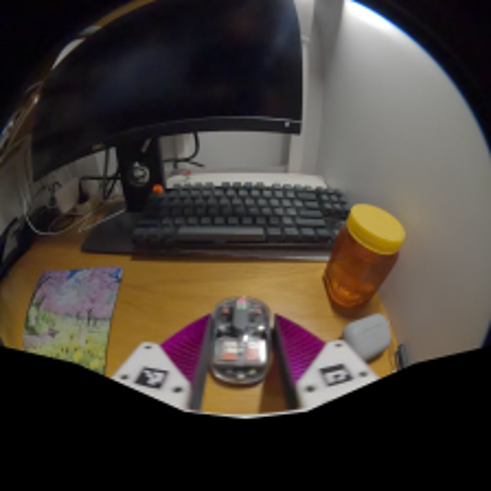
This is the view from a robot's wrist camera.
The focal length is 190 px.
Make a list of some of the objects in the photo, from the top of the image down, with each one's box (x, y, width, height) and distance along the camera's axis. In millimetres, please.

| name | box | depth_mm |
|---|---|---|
| black keyboard | [134, 182, 215, 70] | 277 |
| amber jar with yellow lid | [324, 204, 82, 107] | 165 |
| gray earbud case | [342, 313, 48, 49] | 155 |

